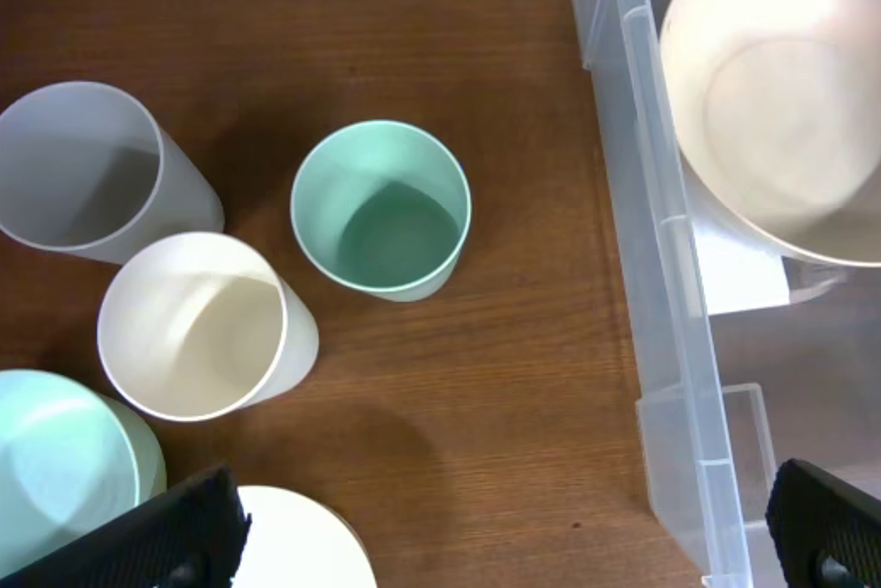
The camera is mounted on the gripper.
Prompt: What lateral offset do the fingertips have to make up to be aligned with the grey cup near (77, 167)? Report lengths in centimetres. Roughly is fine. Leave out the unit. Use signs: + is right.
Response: -22

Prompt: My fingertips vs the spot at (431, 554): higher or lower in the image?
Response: higher

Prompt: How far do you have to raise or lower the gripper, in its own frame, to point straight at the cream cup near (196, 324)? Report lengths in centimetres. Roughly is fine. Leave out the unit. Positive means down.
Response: 6

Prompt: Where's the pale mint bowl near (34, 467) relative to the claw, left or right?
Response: left

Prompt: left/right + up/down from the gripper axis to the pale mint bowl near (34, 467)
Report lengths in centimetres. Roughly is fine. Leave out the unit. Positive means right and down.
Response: (-25, 13)

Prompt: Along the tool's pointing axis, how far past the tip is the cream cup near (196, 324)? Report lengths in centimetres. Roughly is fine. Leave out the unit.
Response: 18

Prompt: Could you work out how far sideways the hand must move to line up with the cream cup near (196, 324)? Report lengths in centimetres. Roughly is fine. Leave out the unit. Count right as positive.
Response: -16

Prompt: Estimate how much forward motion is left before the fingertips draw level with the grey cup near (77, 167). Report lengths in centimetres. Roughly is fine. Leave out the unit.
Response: 20

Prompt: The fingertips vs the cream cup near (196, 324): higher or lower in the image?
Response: lower

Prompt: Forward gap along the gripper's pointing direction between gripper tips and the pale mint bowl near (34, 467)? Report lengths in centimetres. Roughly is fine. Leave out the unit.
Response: 15

